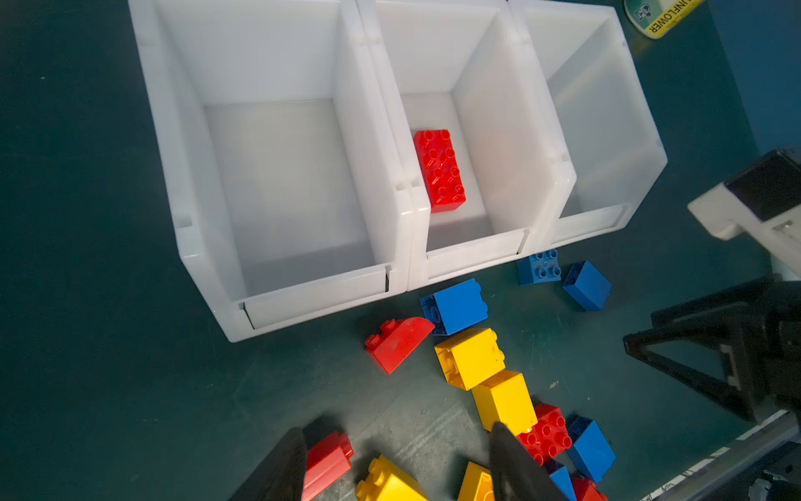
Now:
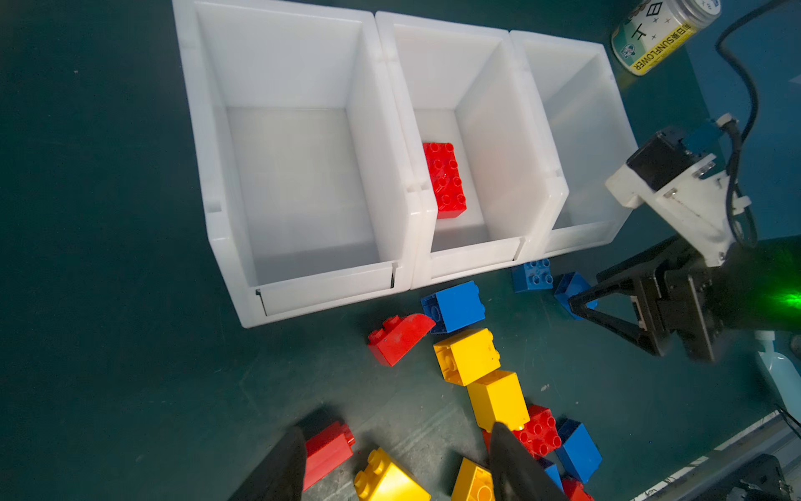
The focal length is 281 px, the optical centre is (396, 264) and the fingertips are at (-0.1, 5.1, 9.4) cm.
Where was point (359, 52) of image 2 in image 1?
[340, 35]
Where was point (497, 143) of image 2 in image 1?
[497, 127]
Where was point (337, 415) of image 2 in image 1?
[335, 424]
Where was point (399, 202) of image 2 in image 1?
[388, 201]
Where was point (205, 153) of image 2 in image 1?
[172, 162]
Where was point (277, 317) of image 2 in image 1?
[265, 329]
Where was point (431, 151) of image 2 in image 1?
[426, 140]
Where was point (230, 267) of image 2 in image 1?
[208, 284]
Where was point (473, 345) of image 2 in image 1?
[475, 346]
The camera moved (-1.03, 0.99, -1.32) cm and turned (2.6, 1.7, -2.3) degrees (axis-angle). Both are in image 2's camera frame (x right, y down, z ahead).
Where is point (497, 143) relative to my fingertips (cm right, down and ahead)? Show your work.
In image 1: (497, 127)
Lens distortion: small
Without the rotation = (497, 127) rotated by (-2.6, -1.7, 2.3) degrees = (491, 148)
Disparity in x = 491 - 497 = -6 px, too small to triangulate
Estimated depth ≈ 25.4 cm
Right of the camera ≈ 9.2 cm
Down from the camera ≈ -10.3 cm
Offset = (right, down, depth) - fingertips = (9.2, -10.3, 25.4) - (-0.1, 5.1, 9.4) = (9.3, -15.4, 16.0) cm
Would the fingertips close on that exact spot? no
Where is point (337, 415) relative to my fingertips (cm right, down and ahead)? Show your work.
In image 1: (335, 424)
Lens distortion: small
Without the rotation = (335, 424) rotated by (-2.6, -1.7, 2.3) degrees = (318, 440)
Disparity in y = 440 - 415 = 25 px
Pixels from centre = 440 - 264 = 176 px
Depth = (focal length × move down - pixels from centre × move ahead) / disparity = (281 × 0.99 - 176 × (-1.32)) / 25 = (278.19 - (-232.32)) / 25 = 510.51 / 25 = 20.4 cm
Right of the camera ≈ -4.3 cm
Down from the camera ≈ 10.2 cm
Offset = (right, down, depth) - fingertips = (-4.3, 10.2, 20.4) - (-0.1, 5.1, 9.4) = (-4.2, 5.1, 11.0) cm
Would the fingertips close on that exact spot? no
